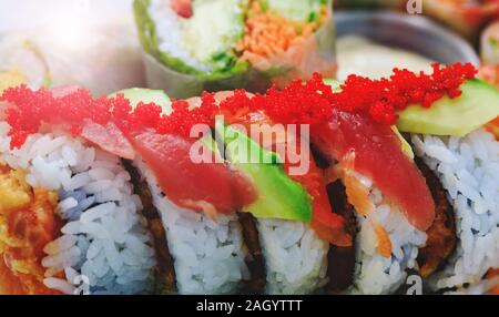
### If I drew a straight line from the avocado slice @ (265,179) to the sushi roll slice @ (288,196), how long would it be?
Somewhere around 0.3 inches.

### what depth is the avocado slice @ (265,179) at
Maybe 9.3 inches.

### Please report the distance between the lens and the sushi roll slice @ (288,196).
It's 9.4 inches away.

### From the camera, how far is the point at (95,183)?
Roughly 9.6 inches.

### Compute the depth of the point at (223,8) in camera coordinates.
Roughly 11.5 inches from the viewpoint.

